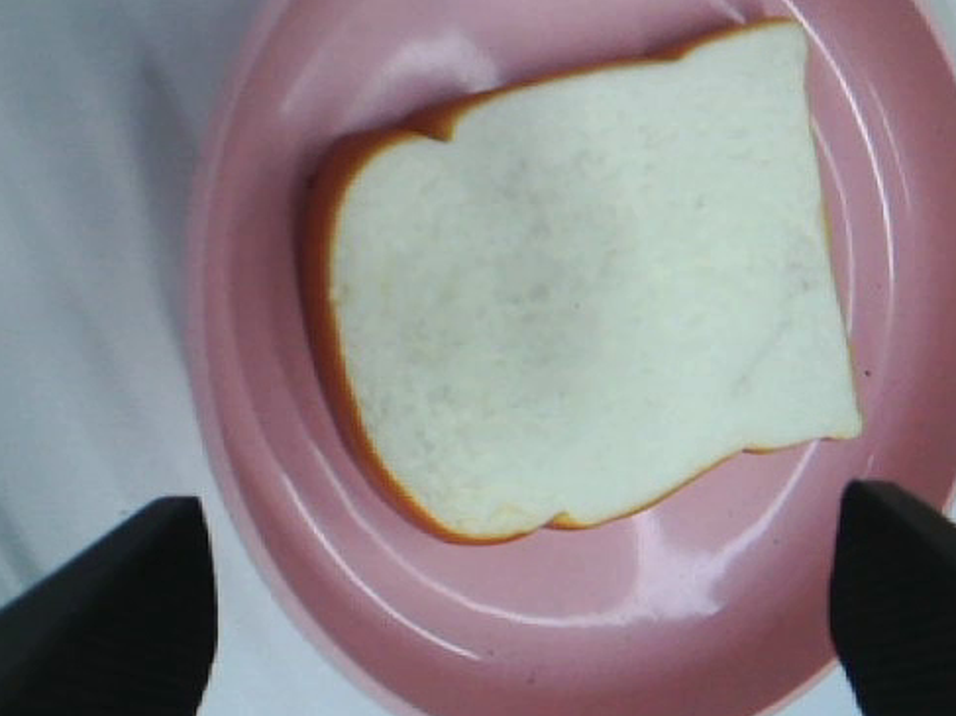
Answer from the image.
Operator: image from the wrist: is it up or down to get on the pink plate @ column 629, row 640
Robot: down
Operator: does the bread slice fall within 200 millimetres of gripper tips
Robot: yep
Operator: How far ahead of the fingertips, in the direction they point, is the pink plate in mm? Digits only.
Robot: 99
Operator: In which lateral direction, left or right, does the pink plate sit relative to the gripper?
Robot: right
